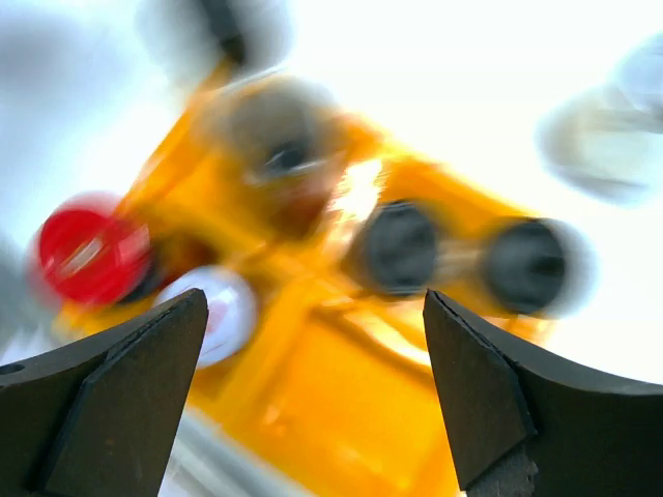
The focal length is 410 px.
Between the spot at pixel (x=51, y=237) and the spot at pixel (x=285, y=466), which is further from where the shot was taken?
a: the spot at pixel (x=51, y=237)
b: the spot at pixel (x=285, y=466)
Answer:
b
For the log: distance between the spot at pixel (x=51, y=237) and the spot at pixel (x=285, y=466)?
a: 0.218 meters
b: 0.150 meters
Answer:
a
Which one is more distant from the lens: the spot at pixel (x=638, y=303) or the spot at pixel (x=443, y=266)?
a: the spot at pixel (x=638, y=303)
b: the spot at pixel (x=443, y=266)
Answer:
a
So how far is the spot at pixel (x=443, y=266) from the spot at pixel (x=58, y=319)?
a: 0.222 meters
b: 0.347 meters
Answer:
b
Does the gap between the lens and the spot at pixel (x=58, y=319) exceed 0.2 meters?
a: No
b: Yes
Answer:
b
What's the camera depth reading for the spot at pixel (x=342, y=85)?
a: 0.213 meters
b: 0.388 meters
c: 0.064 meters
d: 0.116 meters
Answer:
b
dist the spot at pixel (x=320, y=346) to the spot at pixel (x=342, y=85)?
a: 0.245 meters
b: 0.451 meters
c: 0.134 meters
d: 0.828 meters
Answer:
a
